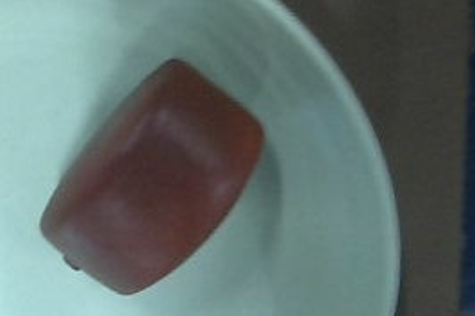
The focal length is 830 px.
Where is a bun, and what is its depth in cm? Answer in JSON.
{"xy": [154, 177], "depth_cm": 18.6}
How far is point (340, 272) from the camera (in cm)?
22.2
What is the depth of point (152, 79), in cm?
20.4
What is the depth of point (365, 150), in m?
0.205
